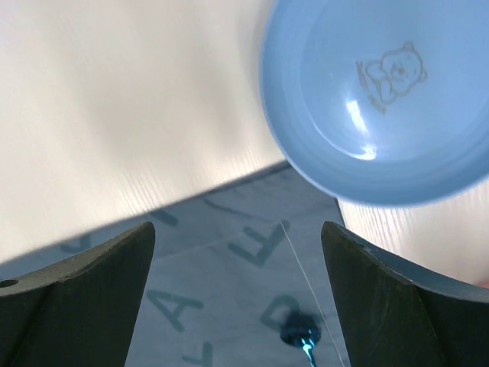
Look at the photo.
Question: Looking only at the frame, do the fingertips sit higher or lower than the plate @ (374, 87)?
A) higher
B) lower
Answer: B

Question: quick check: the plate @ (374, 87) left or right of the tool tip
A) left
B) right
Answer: B

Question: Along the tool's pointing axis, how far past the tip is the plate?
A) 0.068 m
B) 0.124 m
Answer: B

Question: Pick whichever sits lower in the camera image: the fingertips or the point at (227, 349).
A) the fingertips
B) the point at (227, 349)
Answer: B

